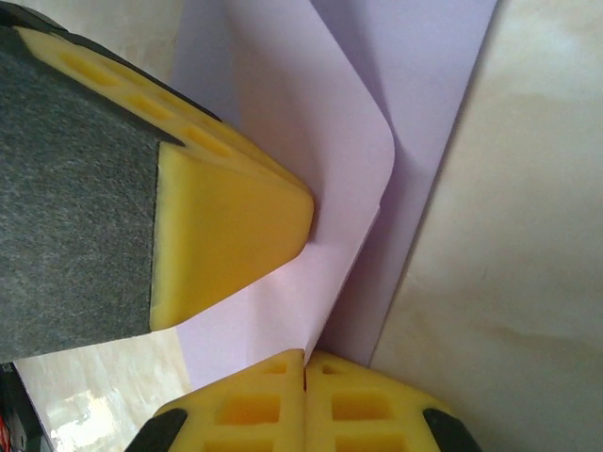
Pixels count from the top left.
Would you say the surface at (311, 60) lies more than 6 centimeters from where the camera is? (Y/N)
Y

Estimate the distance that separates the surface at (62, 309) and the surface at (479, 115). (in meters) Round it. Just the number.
0.08

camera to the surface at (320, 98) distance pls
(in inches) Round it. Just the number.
3

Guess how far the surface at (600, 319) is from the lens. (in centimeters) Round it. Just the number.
6

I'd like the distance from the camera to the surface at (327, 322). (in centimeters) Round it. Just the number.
9

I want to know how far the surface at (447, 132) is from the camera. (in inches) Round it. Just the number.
3

